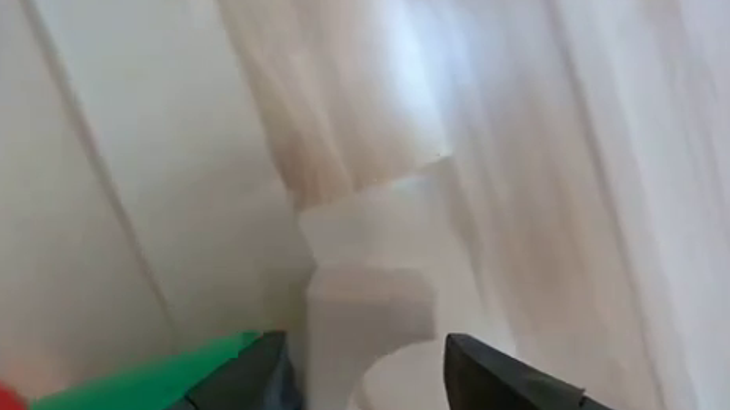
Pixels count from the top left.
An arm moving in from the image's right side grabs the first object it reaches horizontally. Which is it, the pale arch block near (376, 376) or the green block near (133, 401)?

The pale arch block.

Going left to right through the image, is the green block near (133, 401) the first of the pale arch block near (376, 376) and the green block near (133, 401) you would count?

Yes.

